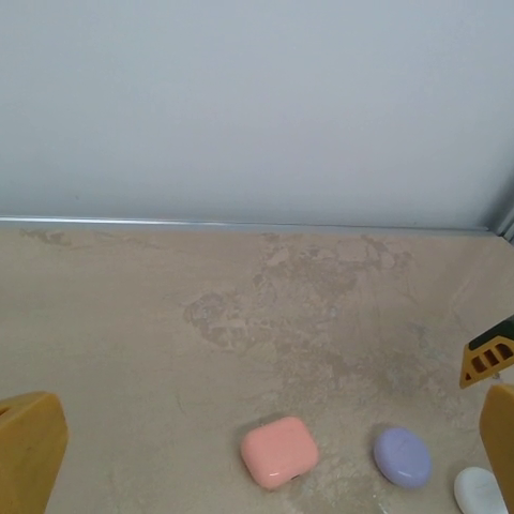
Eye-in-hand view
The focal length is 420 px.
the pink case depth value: 32 centimeters
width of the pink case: 6 centimeters
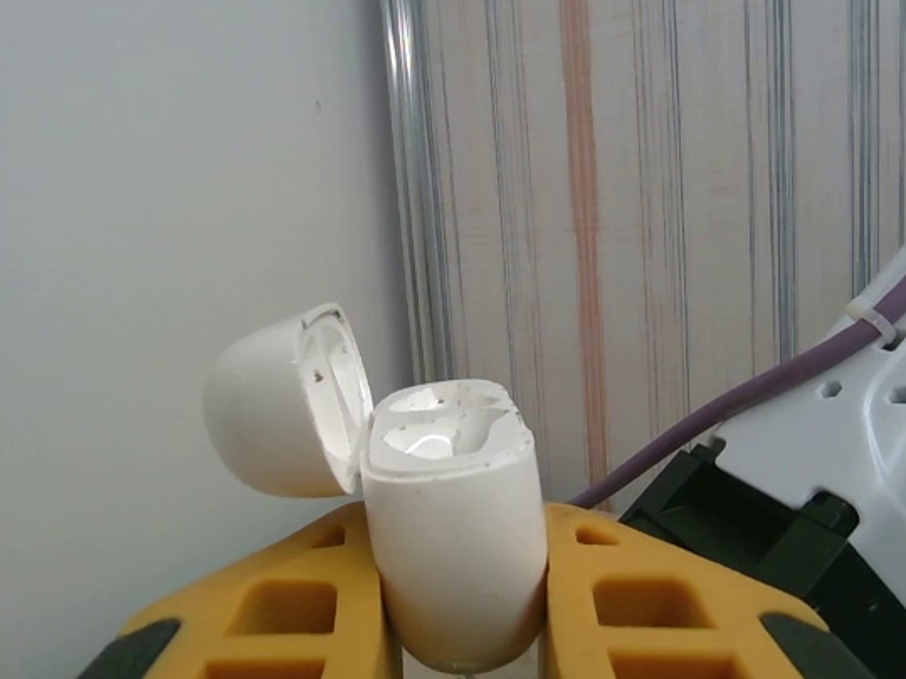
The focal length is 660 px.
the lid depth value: 7 centimeters
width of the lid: 2 centimeters
